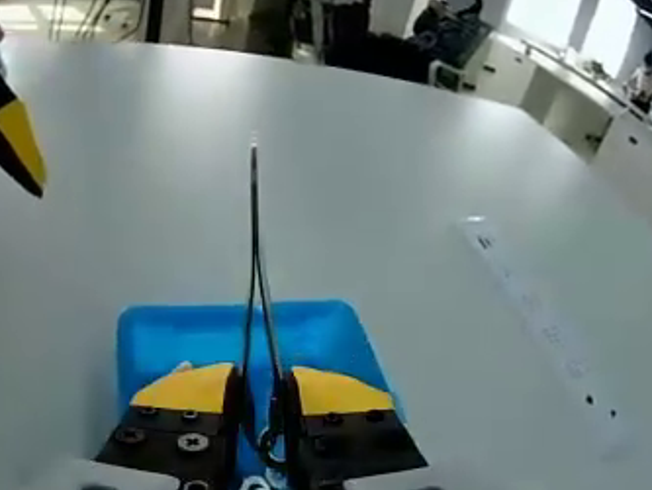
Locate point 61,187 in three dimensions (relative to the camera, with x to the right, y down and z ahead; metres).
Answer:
(-0.214, -0.042, 0.285)

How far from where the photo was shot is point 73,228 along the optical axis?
0.261m

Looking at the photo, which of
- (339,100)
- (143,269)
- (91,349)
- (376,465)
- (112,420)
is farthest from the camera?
(339,100)

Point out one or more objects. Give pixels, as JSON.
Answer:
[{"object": "tweezers", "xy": [257, 253]}]

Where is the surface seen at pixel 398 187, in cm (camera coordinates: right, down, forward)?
(8.1, -6.2, 45.1)

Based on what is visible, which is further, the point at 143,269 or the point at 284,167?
the point at 284,167

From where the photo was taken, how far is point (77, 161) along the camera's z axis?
1.033 feet

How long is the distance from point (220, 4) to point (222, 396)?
3.393 m

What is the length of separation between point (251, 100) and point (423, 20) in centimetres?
207.3

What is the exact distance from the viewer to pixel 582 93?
2.534m

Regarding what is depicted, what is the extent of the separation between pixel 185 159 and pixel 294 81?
319mm

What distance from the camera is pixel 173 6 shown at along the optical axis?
2.096 m

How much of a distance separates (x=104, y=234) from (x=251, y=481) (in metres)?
0.198

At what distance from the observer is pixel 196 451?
0.070 meters

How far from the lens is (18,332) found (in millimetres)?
188

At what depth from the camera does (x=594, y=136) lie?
262.2 centimetres

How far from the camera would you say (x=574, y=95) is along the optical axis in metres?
2.565

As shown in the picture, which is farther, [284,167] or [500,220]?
[500,220]
